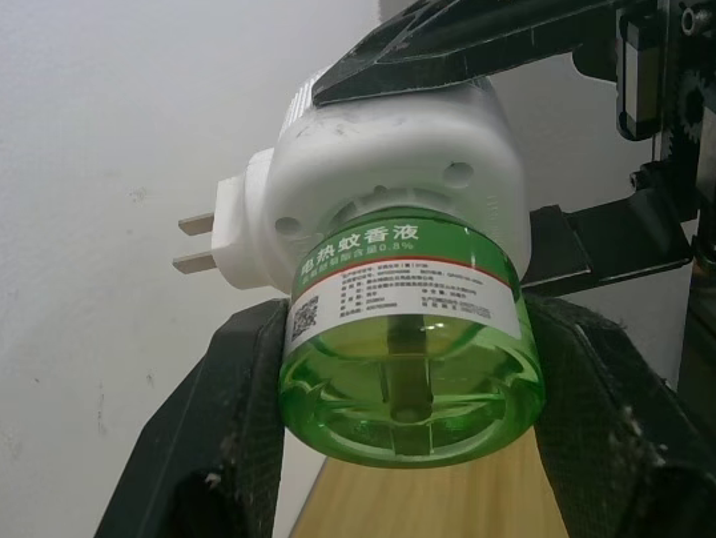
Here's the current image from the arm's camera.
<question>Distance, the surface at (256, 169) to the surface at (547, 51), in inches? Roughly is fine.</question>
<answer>about 2 inches</answer>
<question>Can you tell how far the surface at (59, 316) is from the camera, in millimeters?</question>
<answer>about 174 millimeters</answer>
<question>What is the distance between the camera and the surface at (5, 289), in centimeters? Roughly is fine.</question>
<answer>about 16 centimeters</answer>
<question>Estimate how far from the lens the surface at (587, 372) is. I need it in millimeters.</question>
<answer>about 67 millimeters</answer>
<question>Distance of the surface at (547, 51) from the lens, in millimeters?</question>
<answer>about 87 millimeters</answer>
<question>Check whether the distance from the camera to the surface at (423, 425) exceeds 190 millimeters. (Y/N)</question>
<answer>N</answer>
